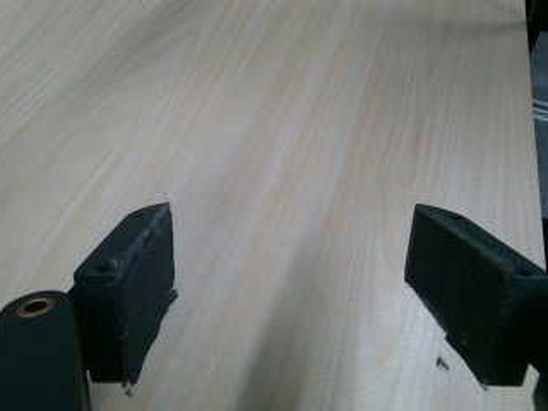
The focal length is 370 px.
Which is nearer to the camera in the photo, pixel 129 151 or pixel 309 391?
pixel 309 391

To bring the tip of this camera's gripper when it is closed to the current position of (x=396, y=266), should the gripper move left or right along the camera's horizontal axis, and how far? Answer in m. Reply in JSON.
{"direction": "right", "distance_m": 0.053}

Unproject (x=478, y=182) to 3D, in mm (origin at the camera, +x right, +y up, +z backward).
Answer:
(112, 13, -208)

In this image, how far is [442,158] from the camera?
216 mm

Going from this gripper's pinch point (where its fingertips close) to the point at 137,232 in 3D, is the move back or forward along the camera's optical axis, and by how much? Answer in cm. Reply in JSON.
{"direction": "back", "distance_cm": 3.2}

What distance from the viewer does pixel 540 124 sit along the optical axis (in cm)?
121.4

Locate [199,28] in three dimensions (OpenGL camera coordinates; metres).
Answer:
(-0.055, 0.131, -0.272)

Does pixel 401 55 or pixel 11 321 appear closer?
pixel 11 321

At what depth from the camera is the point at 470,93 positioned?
0.25 meters

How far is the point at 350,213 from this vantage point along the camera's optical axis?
192 mm

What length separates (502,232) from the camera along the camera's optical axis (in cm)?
19.1

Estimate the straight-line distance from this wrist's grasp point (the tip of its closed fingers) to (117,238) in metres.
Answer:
0.05

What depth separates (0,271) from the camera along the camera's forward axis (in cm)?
16.2

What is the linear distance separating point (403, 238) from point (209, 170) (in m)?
0.11

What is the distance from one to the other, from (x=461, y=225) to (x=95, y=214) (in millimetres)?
162

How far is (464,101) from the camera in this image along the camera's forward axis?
0.24 m

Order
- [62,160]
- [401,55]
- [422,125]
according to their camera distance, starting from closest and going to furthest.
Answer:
[62,160] < [422,125] < [401,55]

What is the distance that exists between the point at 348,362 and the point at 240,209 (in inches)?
3.37

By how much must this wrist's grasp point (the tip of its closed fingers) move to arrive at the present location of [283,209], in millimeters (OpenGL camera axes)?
(0, 5, -76)

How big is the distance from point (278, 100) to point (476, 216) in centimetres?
13.1

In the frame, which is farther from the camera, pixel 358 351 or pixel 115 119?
pixel 115 119

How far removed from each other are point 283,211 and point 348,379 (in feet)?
0.27

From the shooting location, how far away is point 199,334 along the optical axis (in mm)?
154

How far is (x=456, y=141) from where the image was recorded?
22.4 cm

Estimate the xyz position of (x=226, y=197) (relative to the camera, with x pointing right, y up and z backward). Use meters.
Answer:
(-0.025, 0.004, -0.192)

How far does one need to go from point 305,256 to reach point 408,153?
9.1 centimetres

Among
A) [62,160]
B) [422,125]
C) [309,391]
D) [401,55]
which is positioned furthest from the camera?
[401,55]
